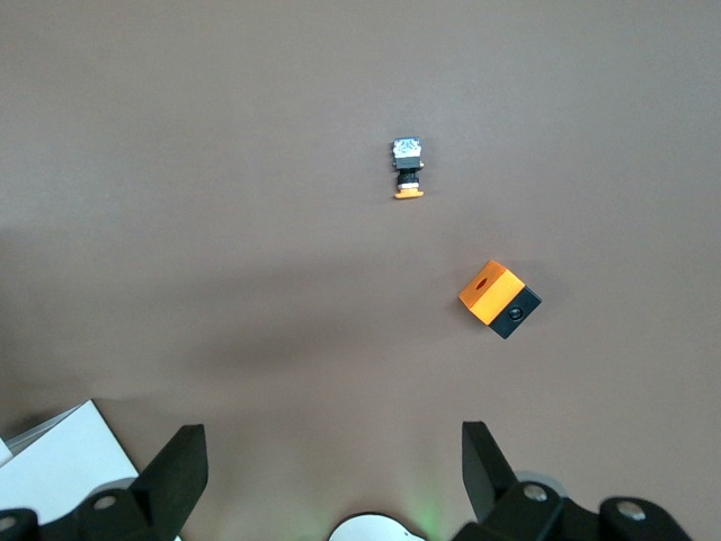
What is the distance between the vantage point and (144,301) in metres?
0.64

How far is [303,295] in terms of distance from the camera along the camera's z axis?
63.8 centimetres

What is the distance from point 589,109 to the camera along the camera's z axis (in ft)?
1.90

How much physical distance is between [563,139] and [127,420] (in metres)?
0.77

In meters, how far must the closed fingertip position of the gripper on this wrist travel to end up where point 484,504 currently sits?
0.06

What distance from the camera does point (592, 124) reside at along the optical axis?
0.58 meters

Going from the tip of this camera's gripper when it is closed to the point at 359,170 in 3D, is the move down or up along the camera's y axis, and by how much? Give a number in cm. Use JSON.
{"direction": "up", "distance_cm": 19.9}

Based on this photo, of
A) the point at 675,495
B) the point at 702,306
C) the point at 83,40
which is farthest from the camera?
the point at 675,495

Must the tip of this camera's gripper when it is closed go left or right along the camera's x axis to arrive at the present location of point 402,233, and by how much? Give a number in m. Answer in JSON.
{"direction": "right", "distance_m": 0.067}

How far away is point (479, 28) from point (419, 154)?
17.9 cm

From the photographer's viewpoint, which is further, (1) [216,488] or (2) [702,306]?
(1) [216,488]

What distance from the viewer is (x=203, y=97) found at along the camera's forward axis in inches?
22.99

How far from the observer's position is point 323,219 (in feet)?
2.02

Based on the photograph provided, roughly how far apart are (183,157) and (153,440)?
44.4 centimetres

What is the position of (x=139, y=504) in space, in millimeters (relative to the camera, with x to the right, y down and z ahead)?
(-57, 60, 111)

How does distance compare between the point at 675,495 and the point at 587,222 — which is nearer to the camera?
the point at 587,222

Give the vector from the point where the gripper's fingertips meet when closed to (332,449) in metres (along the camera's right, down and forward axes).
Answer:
(-0.037, 0.220, 0.525)

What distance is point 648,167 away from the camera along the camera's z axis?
592 millimetres

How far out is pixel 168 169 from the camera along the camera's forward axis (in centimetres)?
60.4

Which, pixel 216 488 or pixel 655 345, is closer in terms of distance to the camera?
pixel 655 345

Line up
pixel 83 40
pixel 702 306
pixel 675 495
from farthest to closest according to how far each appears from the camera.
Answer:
pixel 675 495 → pixel 702 306 → pixel 83 40

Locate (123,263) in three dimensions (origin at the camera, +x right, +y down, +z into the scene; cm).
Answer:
(-35.0, -1.3, 63.2)

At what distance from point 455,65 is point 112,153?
483 millimetres

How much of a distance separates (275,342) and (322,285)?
0.372 ft

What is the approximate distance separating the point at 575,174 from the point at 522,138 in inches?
3.54

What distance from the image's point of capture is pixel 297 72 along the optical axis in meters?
0.57

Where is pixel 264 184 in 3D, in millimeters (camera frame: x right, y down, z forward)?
(-138, -122, 606)
